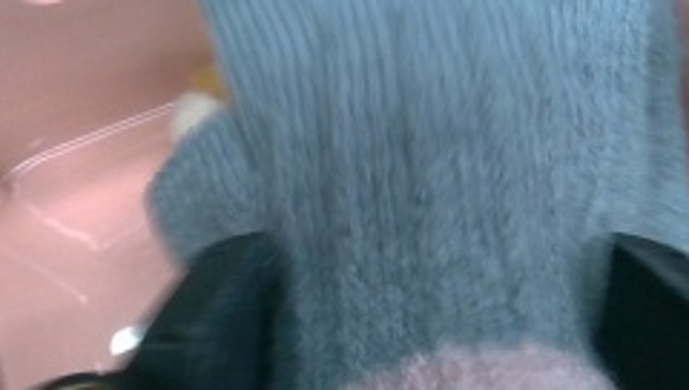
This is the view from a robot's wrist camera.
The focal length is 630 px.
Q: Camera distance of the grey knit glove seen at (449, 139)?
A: 0.10 metres.
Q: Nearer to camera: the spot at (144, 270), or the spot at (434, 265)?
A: The spot at (434, 265).
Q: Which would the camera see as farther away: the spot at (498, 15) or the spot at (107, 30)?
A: The spot at (107, 30).
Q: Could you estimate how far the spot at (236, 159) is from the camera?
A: 0.11 metres.
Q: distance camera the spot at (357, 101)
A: 0.10 metres.
